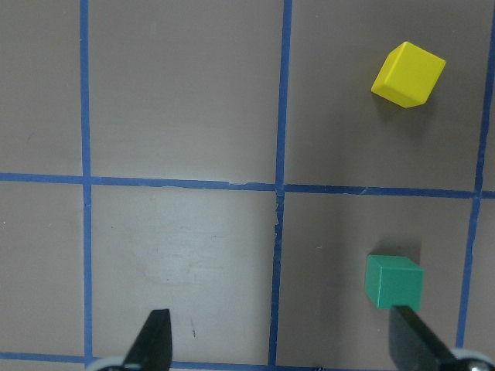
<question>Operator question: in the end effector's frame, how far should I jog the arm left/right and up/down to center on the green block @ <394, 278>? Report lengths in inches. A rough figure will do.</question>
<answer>right 6 inches, down 3 inches</answer>
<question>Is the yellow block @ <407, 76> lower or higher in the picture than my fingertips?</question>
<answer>higher</answer>
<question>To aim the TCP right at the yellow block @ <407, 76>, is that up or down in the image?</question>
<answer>up</answer>
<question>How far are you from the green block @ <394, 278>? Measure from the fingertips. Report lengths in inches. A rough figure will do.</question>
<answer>11 inches</answer>
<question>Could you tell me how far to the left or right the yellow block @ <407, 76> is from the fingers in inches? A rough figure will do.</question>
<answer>right 6 inches</answer>
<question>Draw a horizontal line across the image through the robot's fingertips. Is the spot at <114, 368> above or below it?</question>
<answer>below</answer>
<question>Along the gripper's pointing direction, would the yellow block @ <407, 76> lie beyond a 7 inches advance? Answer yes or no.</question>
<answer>yes</answer>
